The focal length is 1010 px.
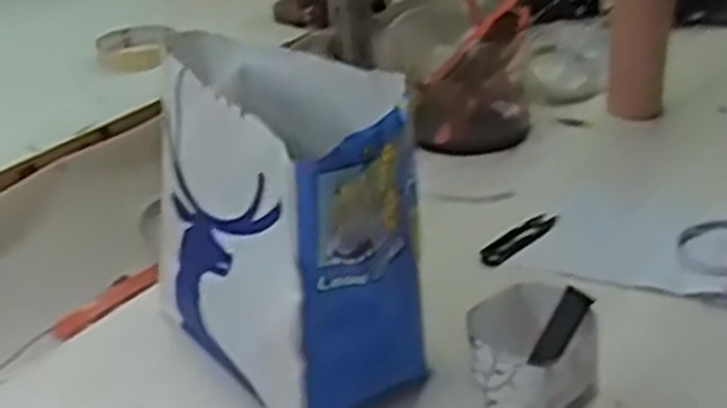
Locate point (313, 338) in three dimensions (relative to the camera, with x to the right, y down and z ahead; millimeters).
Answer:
(-32, 86, 645)

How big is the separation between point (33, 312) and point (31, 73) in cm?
27.0

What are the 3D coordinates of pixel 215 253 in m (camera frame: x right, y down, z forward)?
(-0.102, 0.034, 0.701)

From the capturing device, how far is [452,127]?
1.038 metres

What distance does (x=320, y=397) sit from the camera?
2.187 feet

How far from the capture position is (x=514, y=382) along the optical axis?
0.620 meters

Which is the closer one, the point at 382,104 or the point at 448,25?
the point at 382,104

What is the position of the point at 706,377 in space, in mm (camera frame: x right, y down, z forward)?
(222, 113, 648)

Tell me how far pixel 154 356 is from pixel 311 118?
0.704 feet

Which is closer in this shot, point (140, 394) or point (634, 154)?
point (140, 394)

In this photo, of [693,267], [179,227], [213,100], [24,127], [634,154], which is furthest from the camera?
[634,154]

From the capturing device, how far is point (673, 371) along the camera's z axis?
2.196ft

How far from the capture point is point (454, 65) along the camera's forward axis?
1.045 metres

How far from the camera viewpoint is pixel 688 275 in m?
0.822

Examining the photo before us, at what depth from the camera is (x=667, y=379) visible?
0.675 metres

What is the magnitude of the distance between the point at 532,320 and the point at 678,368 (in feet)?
0.335

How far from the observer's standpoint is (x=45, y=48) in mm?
1061

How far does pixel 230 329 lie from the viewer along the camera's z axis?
0.712 m

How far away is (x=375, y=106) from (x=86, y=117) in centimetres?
34.7

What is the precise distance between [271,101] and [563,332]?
0.278m

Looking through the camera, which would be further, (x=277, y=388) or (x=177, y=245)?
(x=177, y=245)

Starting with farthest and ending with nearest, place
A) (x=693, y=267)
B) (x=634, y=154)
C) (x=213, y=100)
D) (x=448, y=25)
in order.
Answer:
(x=448, y=25) → (x=634, y=154) → (x=693, y=267) → (x=213, y=100)

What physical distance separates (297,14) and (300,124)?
1.309 feet
